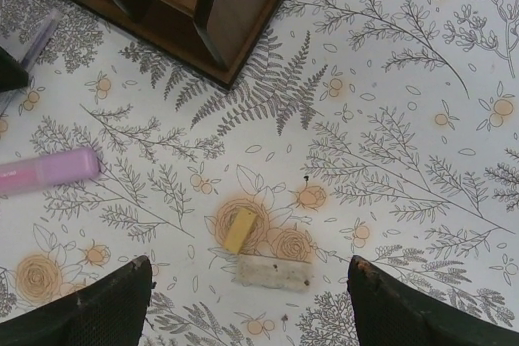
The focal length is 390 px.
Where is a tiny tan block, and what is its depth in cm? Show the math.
Location: (244, 220)
Opposite edges: (229, 251), (249, 211)
Apparent span = sqrt((249 - 229)**2 + (251 - 211)**2) = 45 px
True span ~ 3.2 cm
Depth = focal length * true span / apparent span = 390 * 3.2 / 45 = 27.7 cm
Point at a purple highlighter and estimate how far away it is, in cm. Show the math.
Location: (66, 167)
Opposite edges: (25, 160), (31, 190)
Apparent span = sqrt((31 - 25)**2 + (190 - 160)**2) = 31 px
True span ~ 2.4 cm
Depth = focal length * true span / apparent span = 390 * 2.4 / 31 = 30.2 cm
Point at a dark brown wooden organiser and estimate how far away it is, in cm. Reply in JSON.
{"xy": [208, 19], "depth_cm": 20.5}
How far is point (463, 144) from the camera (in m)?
0.28
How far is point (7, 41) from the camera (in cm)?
31.5
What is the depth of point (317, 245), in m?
0.29
